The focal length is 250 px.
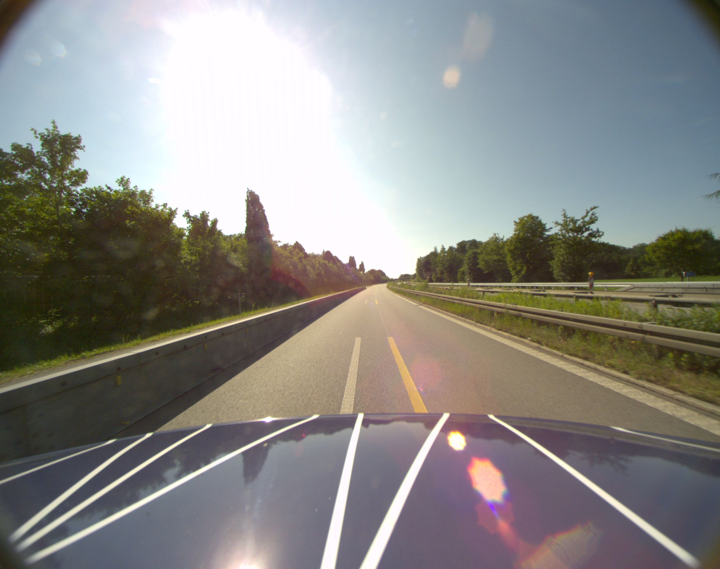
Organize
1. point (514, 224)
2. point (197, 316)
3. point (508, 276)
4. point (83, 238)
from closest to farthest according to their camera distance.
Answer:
point (83, 238) < point (197, 316) < point (514, 224) < point (508, 276)

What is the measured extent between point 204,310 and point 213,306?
129cm

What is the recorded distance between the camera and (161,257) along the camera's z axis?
13030 millimetres

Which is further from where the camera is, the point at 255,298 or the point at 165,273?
the point at 255,298

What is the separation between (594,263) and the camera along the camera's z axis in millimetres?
24675

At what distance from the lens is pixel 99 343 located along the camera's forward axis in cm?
1145

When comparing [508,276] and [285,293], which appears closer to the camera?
[285,293]

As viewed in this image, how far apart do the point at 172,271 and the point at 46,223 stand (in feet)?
18.1

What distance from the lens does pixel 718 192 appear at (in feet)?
45.5

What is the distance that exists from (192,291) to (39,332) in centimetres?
929

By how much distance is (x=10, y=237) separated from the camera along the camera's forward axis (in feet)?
32.6

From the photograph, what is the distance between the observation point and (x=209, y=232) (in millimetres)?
21720

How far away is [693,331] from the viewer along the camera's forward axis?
3.74m

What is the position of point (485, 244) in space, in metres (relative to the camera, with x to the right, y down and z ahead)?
(21.33, -7.40, 43.63)

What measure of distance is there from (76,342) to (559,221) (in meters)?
35.6

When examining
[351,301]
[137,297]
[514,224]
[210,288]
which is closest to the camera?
[137,297]

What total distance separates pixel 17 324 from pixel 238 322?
7530 millimetres

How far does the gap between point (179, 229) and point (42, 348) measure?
895 cm

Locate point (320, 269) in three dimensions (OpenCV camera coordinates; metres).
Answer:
(-9.73, -4.25, 60.89)

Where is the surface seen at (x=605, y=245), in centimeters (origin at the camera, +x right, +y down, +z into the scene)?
(2344, -404, 2428)

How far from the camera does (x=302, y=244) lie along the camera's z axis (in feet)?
212

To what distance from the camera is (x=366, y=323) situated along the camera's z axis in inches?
419

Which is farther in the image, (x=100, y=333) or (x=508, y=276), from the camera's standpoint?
(x=508, y=276)
